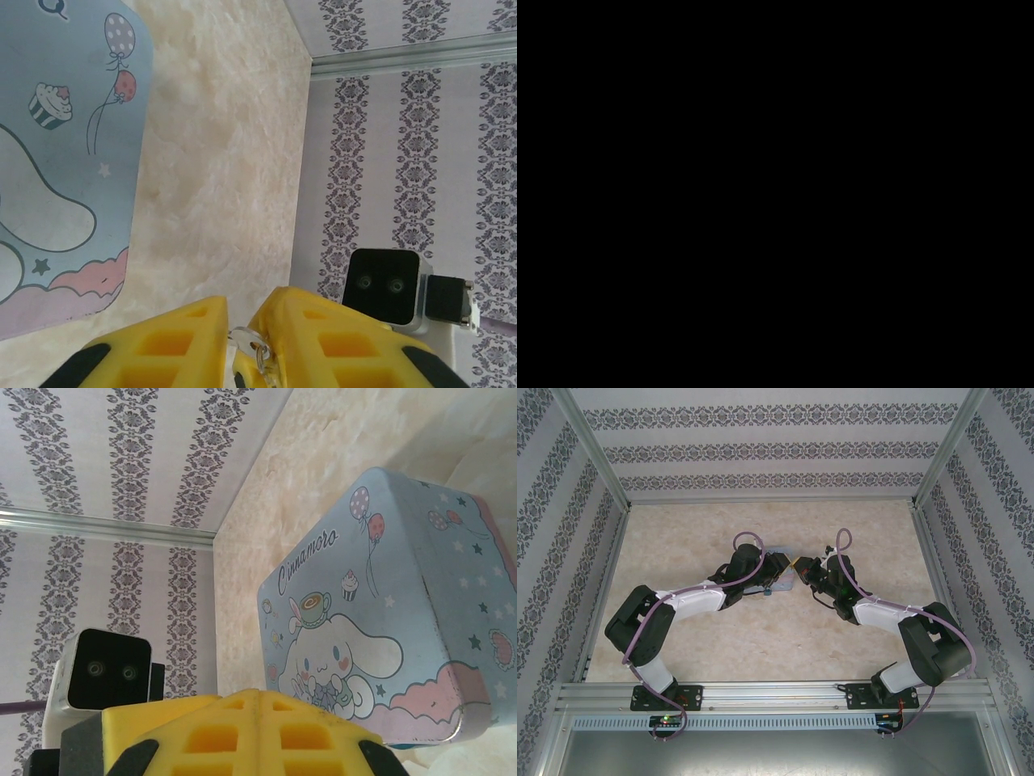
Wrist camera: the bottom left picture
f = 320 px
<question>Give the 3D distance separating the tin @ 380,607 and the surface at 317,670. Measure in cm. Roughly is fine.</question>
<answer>7</answer>
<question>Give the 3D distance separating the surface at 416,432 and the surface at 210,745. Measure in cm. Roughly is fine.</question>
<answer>25</answer>
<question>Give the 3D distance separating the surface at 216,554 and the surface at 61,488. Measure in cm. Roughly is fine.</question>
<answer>35</answer>
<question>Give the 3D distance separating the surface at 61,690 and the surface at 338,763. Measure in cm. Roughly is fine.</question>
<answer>15</answer>
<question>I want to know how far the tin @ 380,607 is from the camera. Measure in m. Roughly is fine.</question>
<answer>0.15</answer>
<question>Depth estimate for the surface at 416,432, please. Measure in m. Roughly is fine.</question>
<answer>0.23</answer>
